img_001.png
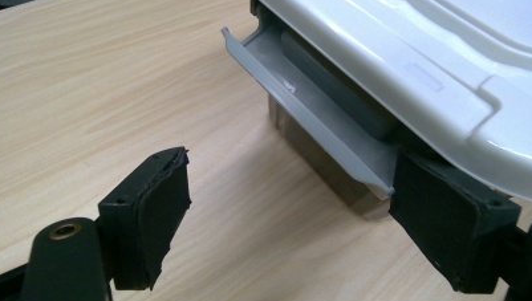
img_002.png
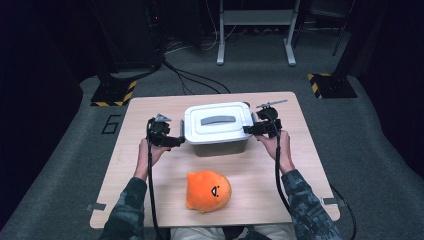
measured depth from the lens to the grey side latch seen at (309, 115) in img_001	9.2 centimetres.
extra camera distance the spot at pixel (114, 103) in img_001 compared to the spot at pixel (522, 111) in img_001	15.7 centimetres.
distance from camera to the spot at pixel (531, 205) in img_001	20.7 centimetres.
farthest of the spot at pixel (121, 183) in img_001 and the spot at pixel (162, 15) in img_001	The spot at pixel (162, 15) in img_001.
